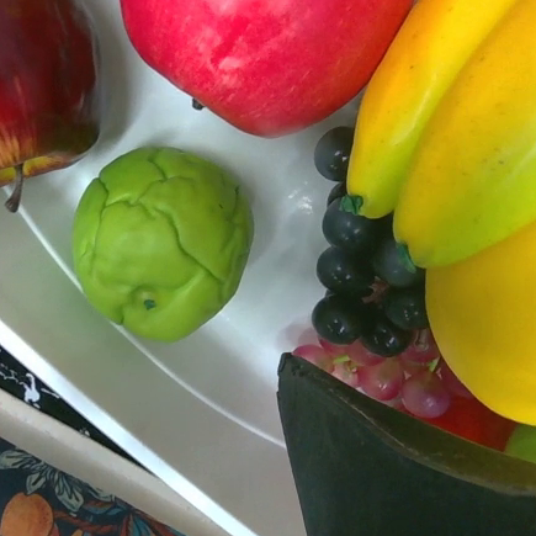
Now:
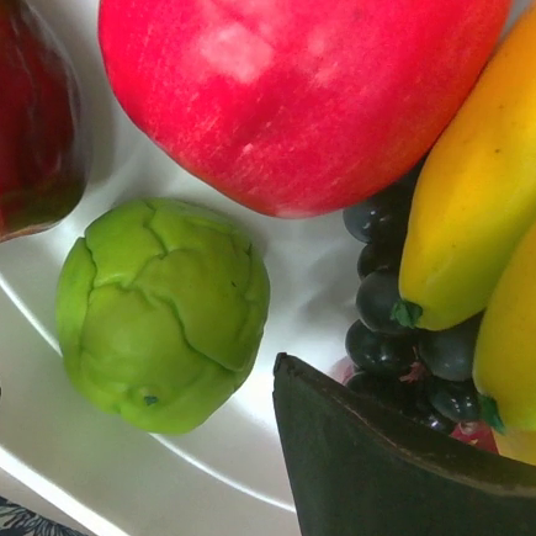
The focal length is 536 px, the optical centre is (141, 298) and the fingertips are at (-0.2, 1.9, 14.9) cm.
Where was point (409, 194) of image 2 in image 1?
[355, 118]
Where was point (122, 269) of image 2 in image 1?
[130, 190]
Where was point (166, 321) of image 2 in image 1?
[164, 229]
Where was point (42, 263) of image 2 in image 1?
[61, 206]
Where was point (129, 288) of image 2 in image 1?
[135, 204]
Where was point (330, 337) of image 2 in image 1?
[308, 281]
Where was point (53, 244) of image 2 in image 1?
[71, 191]
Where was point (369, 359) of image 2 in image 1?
[336, 280]
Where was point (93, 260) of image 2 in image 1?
[105, 188]
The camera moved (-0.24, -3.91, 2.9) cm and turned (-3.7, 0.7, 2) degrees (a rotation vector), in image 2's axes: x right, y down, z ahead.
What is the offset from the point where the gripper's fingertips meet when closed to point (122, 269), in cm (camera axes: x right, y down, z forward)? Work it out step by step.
Match in image 1: (130, 190)
Lens distortion: small
Corrected for the turn = (130, 190) rotated by (3.7, -0.7, -2) degrees = (119, 154)
Parallax in y = 154 - 269 = -115 px
Pixels from centre = 154 - 298 = -144 px
Depth = (focal length * move down - pixels from centre * move ahead) / parallax = (536 * (-3.91) - (-144) * 2.9) / (-115) = (-2095.76 - (-417.6)) / (-115) = -1678.16 / (-115) = 14.6 cm
Right of the camera = (x - centre x) * depth / focal length = (122 - 141) * 14.6 / 536 = -0.5 cm
Down from the camera = (y - centre y) * depth / focal length = (269 - 298) * 14.6 / 536 = -0.8 cm
Offset = (right, down, depth) - fingertips = (-0.5, -0.8, 14.6) - (-0.2, 1.9, 14.9) = (-0.3, -2.7, -0.3) cm
Between the fingers? no
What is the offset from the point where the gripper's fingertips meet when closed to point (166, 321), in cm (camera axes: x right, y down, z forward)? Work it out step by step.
Match in image 1: (164, 229)
Lens distortion: small
Corrected for the turn = (164, 229) rotated by (3.7, -0.7, -2) degrees = (155, 193)
Parallax in y = 193 - 321 = -128 px
Pixels from centre = 193 - 298 = -105 px
Depth = (focal length * move down - pixels from centre * move ahead) / parallax = (536 * (-3.91) - (-105) * 2.9) / (-128) = (-2095.76 - (-304.5)) / (-128) = -1791.26 / (-128) = 14.0 cm
Right of the camera = (x - centre x) * depth / focal length = (166 - 141) * 14.0 / 536 = 0.7 cm
Down from the camera = (y - centre y) * depth / focal length = (321 - 298) * 14.0 / 536 = 0.6 cm
Offset = (right, down, depth) - fingertips = (0.7, 0.6, 14.0) - (-0.2, 1.9, 14.9) = (0.9, -1.3, -0.9) cm
Between the fingers? maybe
